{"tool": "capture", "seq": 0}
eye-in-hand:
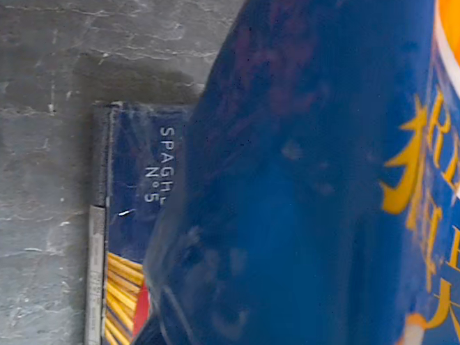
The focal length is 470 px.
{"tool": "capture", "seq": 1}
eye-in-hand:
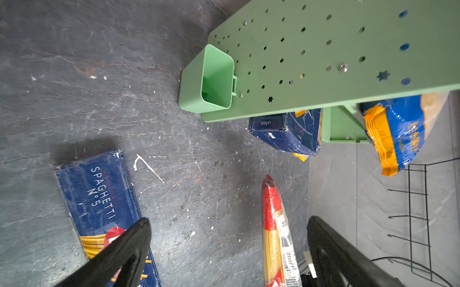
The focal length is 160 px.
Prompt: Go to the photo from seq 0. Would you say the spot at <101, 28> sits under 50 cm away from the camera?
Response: yes

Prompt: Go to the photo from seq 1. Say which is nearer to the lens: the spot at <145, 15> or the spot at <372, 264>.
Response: spot at <372, 264>

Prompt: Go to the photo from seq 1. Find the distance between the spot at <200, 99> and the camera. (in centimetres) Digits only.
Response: 24.9

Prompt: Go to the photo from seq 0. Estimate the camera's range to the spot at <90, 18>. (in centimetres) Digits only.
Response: 31.6

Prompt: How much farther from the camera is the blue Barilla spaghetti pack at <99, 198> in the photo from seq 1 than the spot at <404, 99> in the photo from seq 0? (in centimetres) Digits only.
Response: 15.2

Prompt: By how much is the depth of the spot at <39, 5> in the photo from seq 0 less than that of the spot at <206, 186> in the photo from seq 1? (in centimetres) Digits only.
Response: 6.7

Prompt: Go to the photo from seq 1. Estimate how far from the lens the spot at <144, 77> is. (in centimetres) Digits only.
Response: 28.6

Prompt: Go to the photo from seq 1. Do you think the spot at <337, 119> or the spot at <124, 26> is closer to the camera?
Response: spot at <124, 26>

